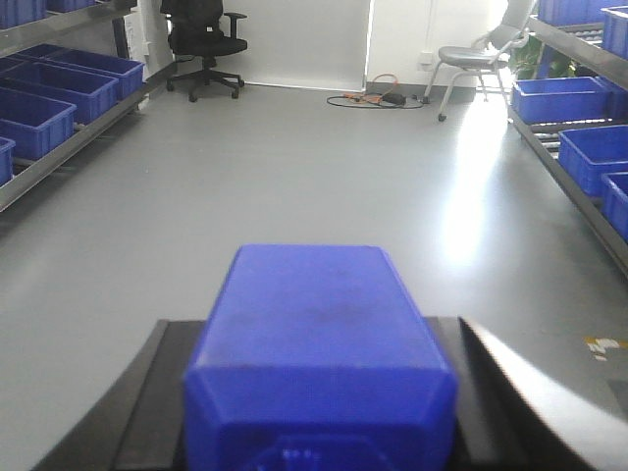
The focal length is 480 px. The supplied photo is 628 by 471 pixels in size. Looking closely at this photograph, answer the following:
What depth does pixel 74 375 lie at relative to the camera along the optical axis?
4.577 ft

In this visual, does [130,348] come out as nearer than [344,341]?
No

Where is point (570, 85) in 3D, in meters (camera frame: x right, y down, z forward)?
(1.468, -0.745, 2.834)

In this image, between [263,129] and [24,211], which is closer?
[24,211]

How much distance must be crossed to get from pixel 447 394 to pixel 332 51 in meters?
4.080

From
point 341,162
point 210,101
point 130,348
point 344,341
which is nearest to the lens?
point 344,341

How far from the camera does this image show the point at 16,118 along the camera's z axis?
2.323 metres

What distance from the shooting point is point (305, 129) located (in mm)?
3228

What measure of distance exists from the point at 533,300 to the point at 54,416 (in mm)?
1507

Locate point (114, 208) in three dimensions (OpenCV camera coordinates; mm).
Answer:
(-877, -40, 2230)

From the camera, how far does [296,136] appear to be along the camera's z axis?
309.8 centimetres

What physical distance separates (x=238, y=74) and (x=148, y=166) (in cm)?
175.5

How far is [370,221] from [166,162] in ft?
3.960

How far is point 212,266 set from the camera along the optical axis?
1859 mm

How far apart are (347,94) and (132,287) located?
2.652 m

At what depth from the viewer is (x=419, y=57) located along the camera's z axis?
3782 millimetres

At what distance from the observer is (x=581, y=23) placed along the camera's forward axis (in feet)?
8.175

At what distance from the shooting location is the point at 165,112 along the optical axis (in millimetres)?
3450

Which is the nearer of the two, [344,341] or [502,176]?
[344,341]

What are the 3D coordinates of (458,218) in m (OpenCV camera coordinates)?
(0.663, 0.004, 2.233)

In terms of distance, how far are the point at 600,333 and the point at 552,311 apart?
148 mm

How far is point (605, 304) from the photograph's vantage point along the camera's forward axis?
1717 mm

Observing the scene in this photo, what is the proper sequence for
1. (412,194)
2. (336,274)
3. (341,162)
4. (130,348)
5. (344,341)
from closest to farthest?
(344,341), (336,274), (130,348), (412,194), (341,162)
